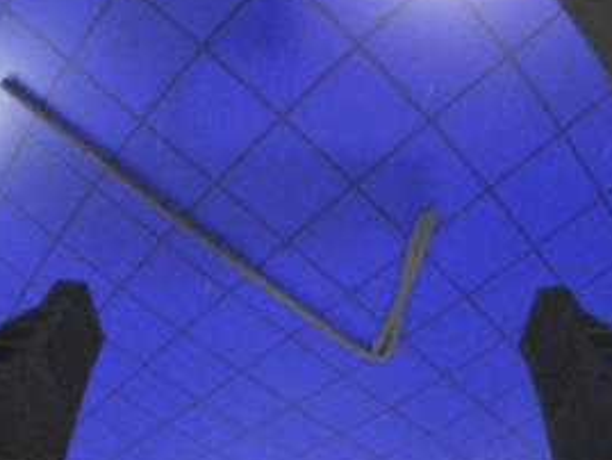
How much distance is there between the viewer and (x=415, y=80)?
0.195 m

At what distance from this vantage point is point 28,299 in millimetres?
273

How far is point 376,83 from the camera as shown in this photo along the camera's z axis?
197 millimetres

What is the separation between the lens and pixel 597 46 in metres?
1.001

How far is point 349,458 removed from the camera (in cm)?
33.9

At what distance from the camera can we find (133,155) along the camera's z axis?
0.219 metres

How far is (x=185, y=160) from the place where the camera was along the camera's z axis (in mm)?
220

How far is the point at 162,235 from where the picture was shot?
0.242 metres

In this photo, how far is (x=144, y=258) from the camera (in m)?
0.250
